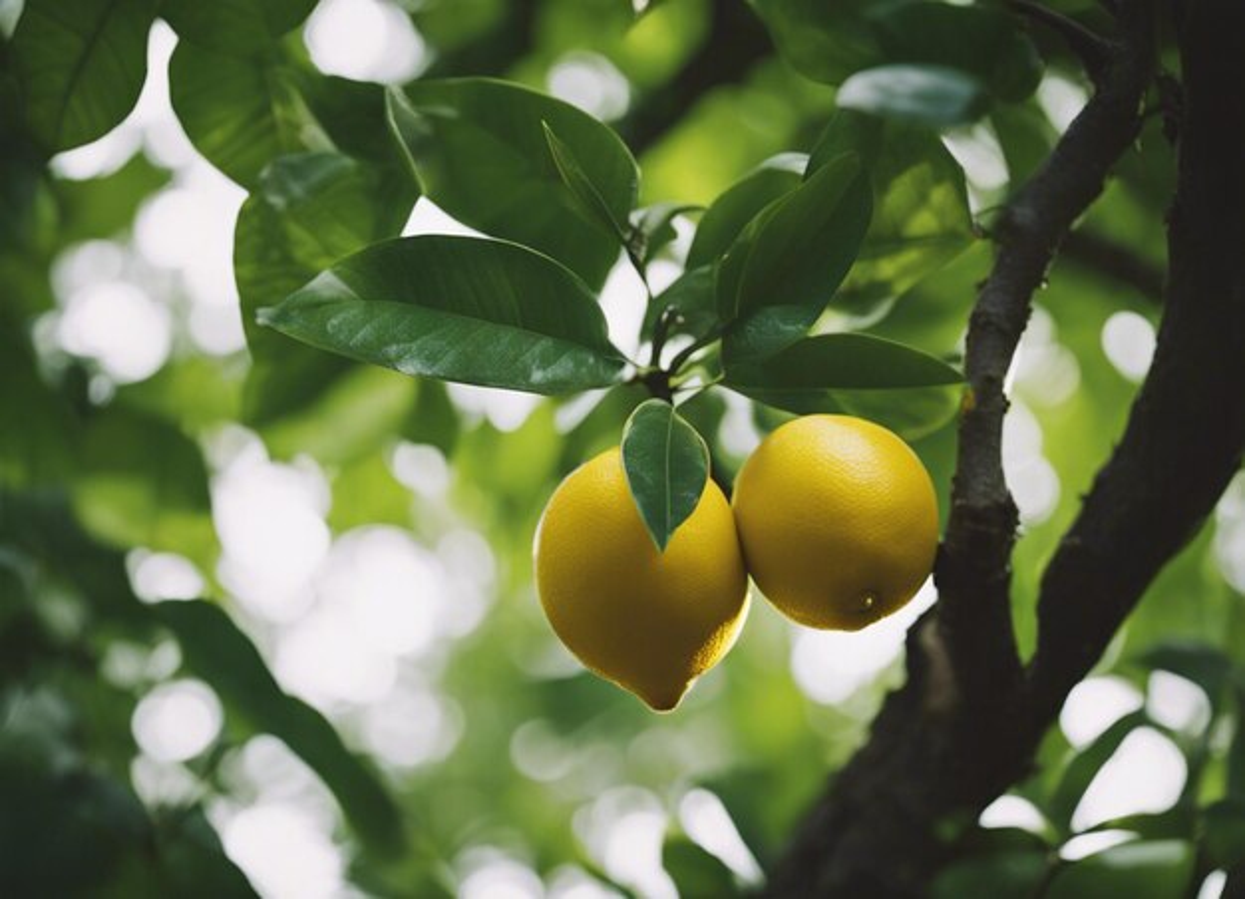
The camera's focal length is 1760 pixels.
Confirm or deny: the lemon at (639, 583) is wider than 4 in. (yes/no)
no
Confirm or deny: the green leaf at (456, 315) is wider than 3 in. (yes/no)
no
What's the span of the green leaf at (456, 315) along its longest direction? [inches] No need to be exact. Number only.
4
